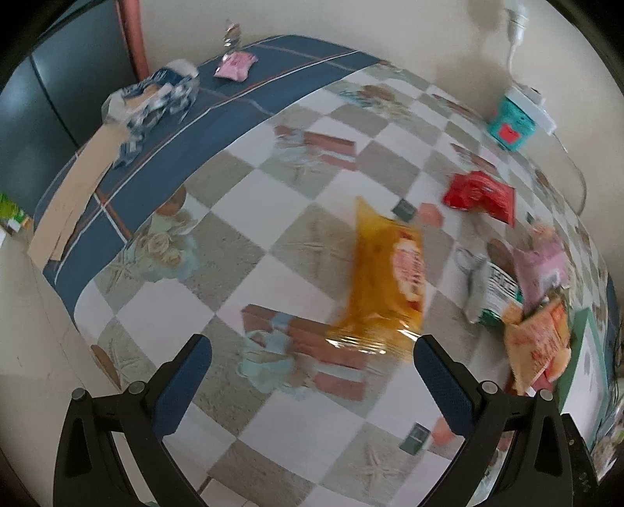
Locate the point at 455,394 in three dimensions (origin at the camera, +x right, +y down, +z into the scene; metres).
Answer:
(0.051, 0.045, 0.065)

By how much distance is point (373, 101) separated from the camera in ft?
0.93

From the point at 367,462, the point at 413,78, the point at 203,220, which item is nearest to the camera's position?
the point at 367,462

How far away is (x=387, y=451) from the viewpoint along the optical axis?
0.13m

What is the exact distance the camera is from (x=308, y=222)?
7.78 inches

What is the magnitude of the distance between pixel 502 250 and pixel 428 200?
0.374ft

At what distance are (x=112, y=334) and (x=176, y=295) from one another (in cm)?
7.2

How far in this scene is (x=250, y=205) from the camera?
0.650 feet

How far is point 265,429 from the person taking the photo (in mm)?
135

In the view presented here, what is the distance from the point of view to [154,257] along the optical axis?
0.564ft

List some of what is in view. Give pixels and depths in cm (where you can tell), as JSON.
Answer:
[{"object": "yellow snack bag", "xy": [386, 281], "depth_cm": 13.6}, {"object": "crumpled blue-white wrapper", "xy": [152, 101], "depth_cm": 17.6}, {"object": "pink packet", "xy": [236, 66]}]

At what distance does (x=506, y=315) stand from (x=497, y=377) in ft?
0.21

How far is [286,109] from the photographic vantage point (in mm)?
254

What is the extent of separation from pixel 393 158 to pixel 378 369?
21.8 cm

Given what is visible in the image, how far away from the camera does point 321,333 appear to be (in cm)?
16.6

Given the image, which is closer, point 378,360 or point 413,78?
point 378,360

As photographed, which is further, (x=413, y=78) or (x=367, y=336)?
(x=413, y=78)

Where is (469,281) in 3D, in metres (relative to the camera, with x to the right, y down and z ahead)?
(0.153, 0.014, 0.195)
